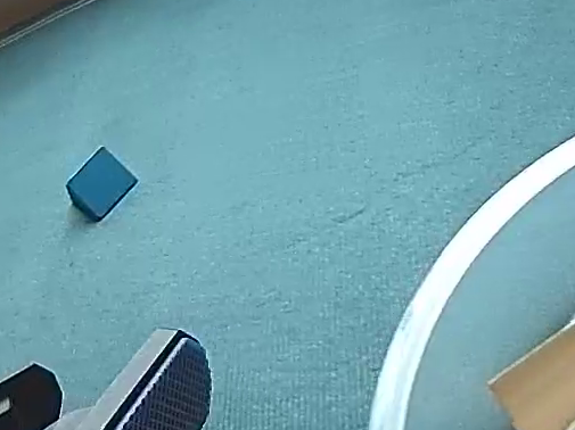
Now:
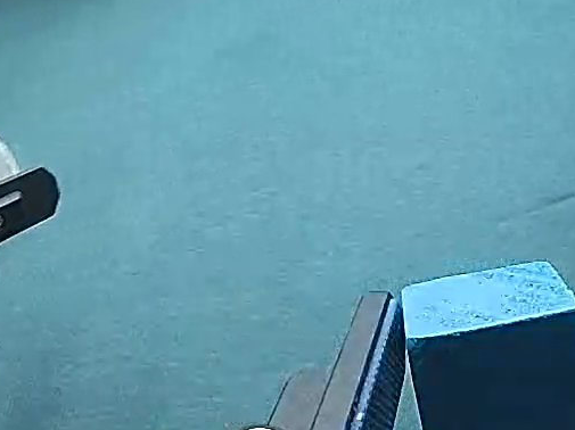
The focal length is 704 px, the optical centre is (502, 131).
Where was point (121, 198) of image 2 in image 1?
[21, 259]
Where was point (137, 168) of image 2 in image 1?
[34, 234]
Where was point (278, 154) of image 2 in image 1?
[137, 207]
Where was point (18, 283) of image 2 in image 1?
out of view
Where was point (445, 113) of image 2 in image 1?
[268, 153]
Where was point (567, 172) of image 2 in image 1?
[358, 191]
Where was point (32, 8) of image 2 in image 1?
out of view
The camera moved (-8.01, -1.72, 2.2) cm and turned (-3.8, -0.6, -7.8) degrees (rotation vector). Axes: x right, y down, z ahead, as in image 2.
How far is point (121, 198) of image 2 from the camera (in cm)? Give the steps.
Match in image 1: (21, 259)
Lens distortion: too large to triangulate
Depth ~ 27.7 cm
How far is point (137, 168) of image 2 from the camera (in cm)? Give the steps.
Match in image 1: (34, 234)
Lens distortion: too large to triangulate
Depth ~ 29.1 cm
